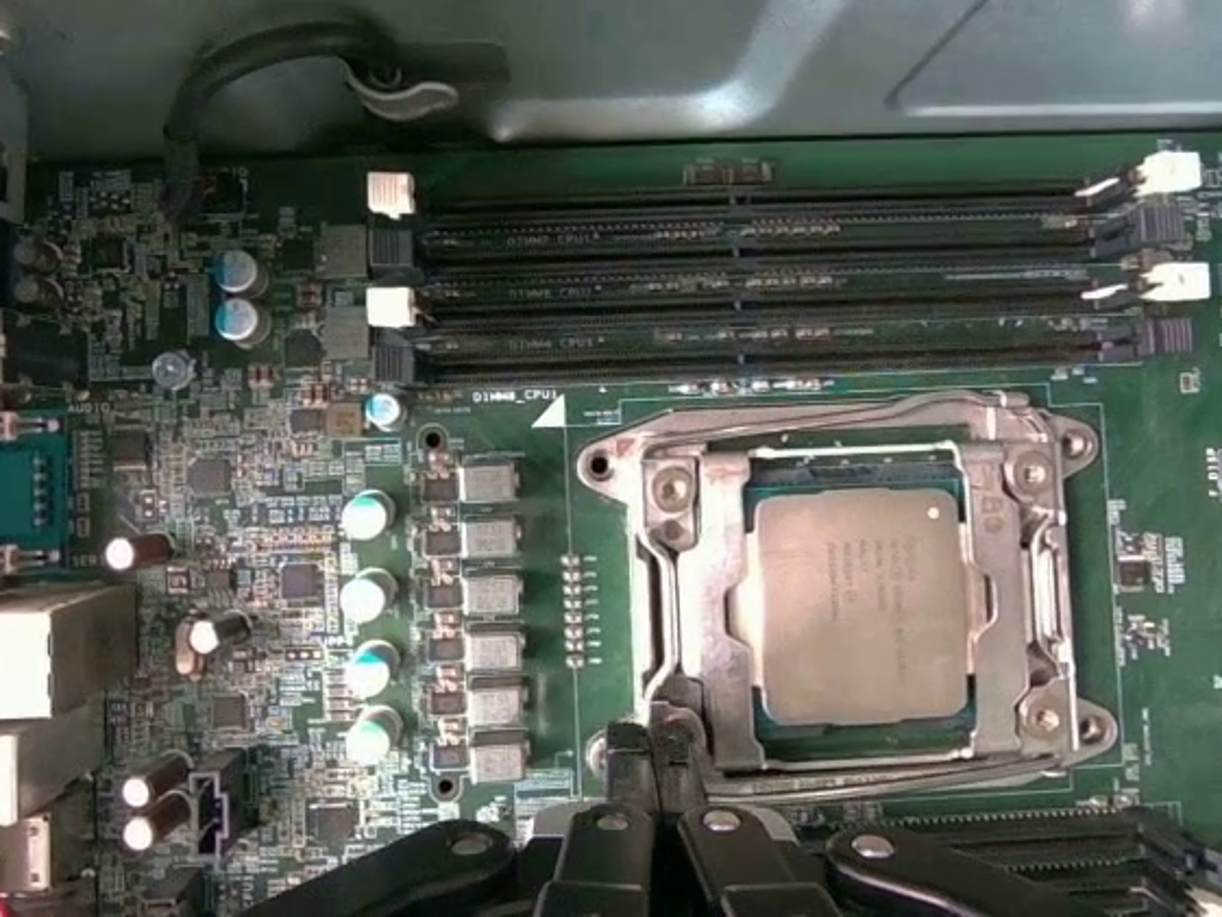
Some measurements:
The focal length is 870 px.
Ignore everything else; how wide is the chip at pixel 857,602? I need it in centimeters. 4.4
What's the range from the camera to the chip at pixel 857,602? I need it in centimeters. 16.0
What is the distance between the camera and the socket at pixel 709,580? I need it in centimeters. 16.0
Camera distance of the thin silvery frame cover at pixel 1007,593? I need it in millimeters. 162
